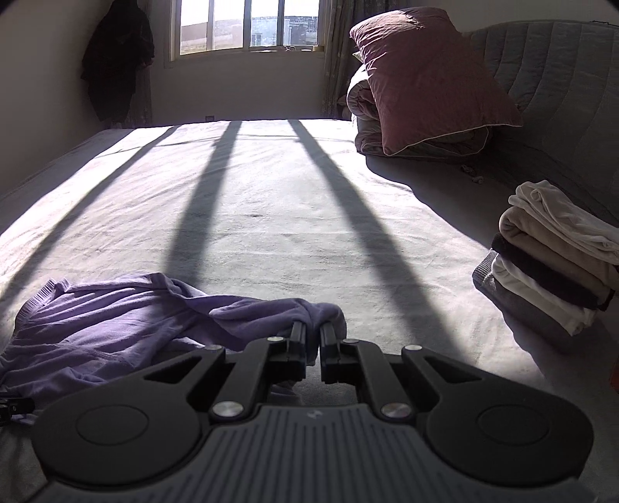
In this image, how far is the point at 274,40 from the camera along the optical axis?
2.08m

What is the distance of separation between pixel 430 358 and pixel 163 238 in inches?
18.58

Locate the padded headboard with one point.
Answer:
(561, 77)

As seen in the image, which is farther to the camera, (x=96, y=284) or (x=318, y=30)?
(x=318, y=30)

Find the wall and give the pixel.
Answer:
(48, 77)

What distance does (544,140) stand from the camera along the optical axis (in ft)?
1.97

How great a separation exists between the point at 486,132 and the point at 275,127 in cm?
90.7

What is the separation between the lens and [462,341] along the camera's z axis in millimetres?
297

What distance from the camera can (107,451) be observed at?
1.37 inches

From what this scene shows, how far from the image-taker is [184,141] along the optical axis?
3.438 ft

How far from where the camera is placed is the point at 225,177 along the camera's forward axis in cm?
68.9

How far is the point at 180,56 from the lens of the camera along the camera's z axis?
1.98 m

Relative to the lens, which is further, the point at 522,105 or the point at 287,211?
the point at 522,105

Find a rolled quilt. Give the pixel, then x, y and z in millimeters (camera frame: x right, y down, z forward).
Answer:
(364, 104), at (176, -519, 869)

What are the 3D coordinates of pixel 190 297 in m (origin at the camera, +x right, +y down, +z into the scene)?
(-0.145, 0.048, 0.317)

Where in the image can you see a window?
(247,27)

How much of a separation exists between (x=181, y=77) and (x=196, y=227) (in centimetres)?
246.3

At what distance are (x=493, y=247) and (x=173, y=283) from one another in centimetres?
43.0

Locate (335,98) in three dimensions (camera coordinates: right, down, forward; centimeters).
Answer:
(18.5, -131.4, 211.8)

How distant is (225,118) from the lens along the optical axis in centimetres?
233.9

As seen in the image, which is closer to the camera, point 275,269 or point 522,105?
point 275,269

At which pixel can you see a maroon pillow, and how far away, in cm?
(425, 77), 64.1 cm
